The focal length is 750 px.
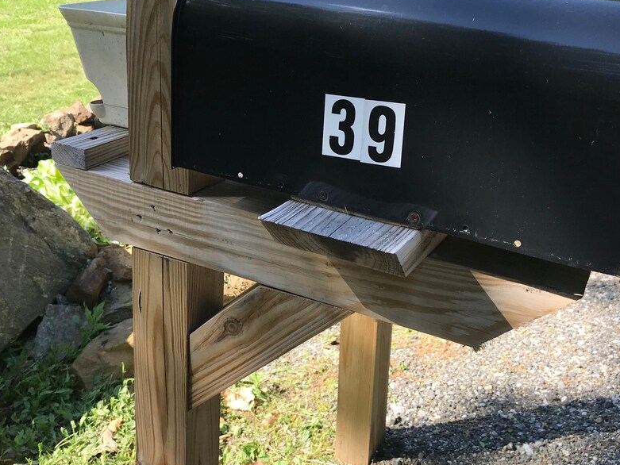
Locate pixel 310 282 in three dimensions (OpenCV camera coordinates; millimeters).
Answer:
(-1, 86, 1284)

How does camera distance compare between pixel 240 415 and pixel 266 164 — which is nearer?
pixel 266 164

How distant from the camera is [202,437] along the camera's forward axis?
62.8 inches

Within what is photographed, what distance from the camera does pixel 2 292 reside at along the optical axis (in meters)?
3.13

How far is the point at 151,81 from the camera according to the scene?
126 cm

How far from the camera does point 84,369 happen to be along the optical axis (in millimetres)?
3086

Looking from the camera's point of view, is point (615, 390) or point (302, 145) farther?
point (615, 390)

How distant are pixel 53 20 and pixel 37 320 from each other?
660 cm

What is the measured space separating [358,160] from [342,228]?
11cm

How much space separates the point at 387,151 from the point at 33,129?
387 centimetres

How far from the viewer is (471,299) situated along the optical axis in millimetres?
1153

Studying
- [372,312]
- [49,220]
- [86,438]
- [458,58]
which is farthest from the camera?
[49,220]

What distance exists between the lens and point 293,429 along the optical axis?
2.96 metres

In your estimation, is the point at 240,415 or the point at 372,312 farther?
the point at 240,415

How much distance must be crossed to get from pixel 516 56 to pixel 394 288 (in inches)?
16.3

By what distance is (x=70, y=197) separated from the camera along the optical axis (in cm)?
407

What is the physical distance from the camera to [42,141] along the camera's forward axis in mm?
4532

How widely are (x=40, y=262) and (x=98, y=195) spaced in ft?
6.65

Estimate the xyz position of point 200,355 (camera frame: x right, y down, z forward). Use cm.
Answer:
(-22, 24, 146)

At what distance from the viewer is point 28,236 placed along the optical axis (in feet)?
10.6

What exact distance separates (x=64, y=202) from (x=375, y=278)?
317 cm

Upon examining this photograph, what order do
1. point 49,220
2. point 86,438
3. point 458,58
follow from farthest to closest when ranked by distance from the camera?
1. point 49,220
2. point 86,438
3. point 458,58

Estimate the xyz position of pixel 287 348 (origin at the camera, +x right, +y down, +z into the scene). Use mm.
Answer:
(-41, 214, 1378)
